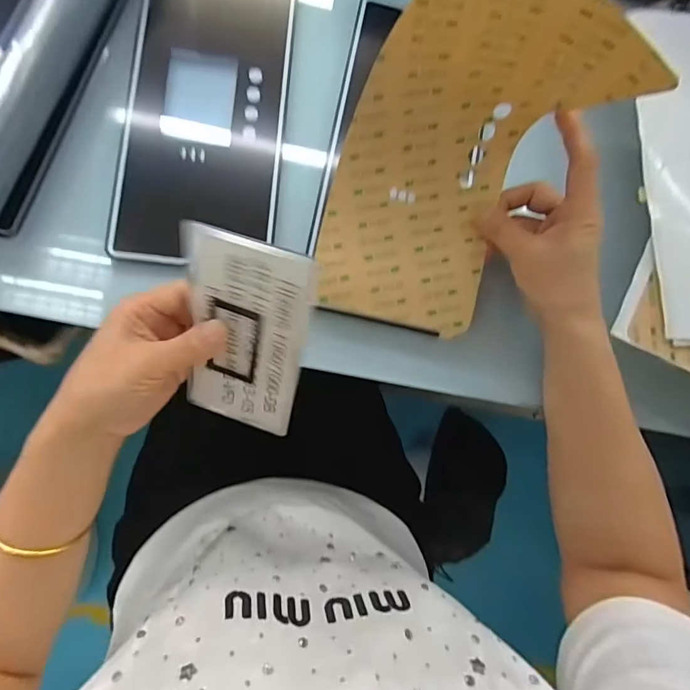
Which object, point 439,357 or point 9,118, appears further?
point 439,357

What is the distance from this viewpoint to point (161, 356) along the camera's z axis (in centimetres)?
27.0

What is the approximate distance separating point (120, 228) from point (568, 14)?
0.32 meters

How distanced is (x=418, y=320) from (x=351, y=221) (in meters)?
0.09

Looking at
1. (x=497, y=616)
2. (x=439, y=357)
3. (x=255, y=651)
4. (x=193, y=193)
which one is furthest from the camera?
(x=497, y=616)

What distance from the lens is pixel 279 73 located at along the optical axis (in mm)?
385

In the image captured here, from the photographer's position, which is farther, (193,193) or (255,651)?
(193,193)

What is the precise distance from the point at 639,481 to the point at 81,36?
0.53m

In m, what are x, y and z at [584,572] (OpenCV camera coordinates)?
(0.180, 0.172, 0.373)

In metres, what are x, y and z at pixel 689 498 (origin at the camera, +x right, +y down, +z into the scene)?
(0.772, 0.346, 1.125)

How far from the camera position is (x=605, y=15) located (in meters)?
0.22

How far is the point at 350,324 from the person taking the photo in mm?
386

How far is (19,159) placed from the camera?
0.32 m

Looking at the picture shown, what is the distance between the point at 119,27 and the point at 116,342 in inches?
10.90

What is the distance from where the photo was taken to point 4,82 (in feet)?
0.93

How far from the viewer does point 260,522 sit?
38.5 cm

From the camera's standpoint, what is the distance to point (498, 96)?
324mm

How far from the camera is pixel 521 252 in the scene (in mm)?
339

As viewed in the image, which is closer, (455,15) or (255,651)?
(255,651)

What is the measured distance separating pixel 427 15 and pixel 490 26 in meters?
0.04

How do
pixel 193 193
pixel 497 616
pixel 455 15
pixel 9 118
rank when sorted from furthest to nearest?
pixel 497 616, pixel 193 193, pixel 9 118, pixel 455 15

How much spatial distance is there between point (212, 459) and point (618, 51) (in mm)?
532

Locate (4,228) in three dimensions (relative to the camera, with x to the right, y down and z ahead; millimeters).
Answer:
(-258, -88, 327)
